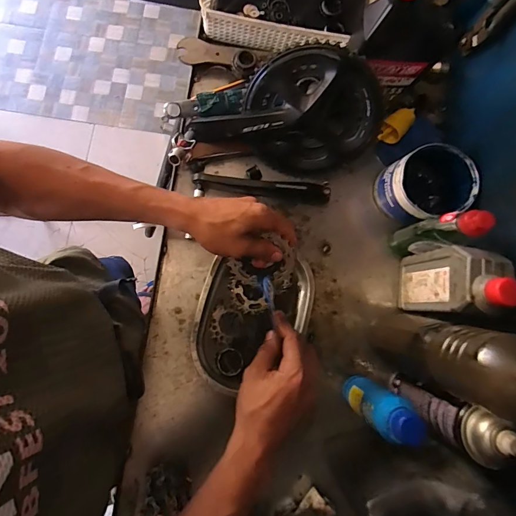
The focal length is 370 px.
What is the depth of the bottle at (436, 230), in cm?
50.4
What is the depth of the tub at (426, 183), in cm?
55.2
